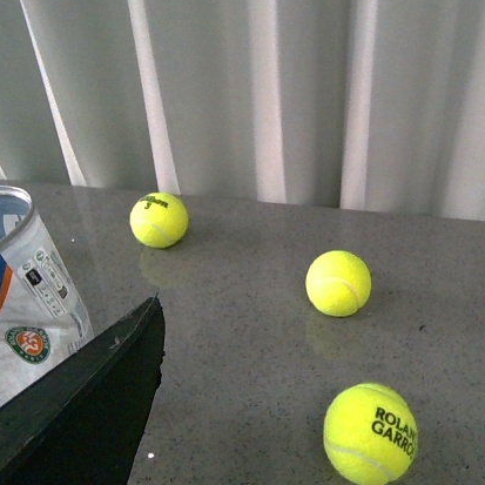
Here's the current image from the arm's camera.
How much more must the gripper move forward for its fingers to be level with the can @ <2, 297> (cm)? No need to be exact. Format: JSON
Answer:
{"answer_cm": 12}
